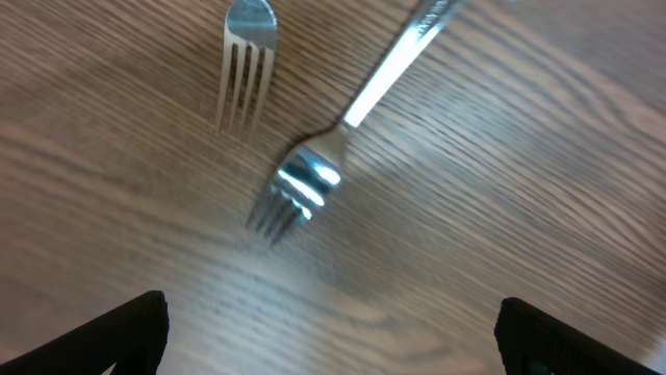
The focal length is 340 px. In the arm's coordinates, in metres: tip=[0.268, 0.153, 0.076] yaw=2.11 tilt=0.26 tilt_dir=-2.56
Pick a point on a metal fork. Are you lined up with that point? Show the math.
Metal fork: at (306, 178)
Spot straight below the gripper: (334, 221)
Error right in the picture ≈ -0.014 m
Error up in the picture ≈ 0.023 m
Picture right, in the arm's axes = (cos(yaw), sin(yaw)) = (cos(2.11), sin(2.11)) = (-0.513, 0.858)
Picture up, in the arm's axes = (-sin(yaw), cos(yaw)) = (-0.858, -0.513)
Move = error right · picture right + error up · picture up = -0.014 · (-0.513, 0.858) + 0.023 · (-0.858, -0.513) = (-0.013, -0.024) m
Target = tip + move = (0.268, 0.153) + (-0.013, -0.024) = (0.255, 0.129) m
Distance to move = √((-0.013)² + (-0.024)²) = 0.027 m
Lined up (within 0.02 m)? 0.027 ≥ 0.02, so no
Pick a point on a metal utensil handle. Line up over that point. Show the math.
Metal utensil handle: at (429, 21)
Spot straight below the gripper: (334, 221)
Error right in the picture ≈ 0.043 m
Error up in the picture ≈ 0.098 m
Picture right, in the arm's axes = (cos(yaw), sin(yaw)) = (cos(2.11), sin(2.11)) = (-0.513, 0.858)
Picture up, in the arm's axes = (-sin(yaw), cos(yaw)) = (-0.858, -0.513)
Move = error right · picture right + error up · picture up = 0.043 · (-0.513, 0.858) + 0.098 · (-0.858, -0.513) = (-0.106, -0.013) m
Target = tip + move = (0.268, 0.153) + (-0.106, -0.013) = (0.162, 0.140) m
Distance to move = √((-0.106)² + (-0.013)²) = 0.107 m
Lined up before moving (within 0.02 m)? 0.107 ≥ 0.02, so no
